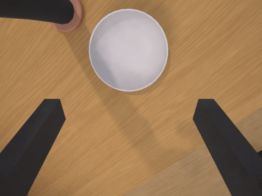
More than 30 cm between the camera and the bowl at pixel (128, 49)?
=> yes
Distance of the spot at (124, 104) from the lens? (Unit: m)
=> 0.439 m from the camera.
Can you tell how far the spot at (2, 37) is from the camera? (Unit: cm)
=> The spot at (2, 37) sits about 39.9 cm away.
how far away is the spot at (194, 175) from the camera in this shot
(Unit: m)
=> Depth: 1.436 m.
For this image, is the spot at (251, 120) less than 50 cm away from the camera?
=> no
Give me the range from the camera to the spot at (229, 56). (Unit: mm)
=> I'd say 378 mm.
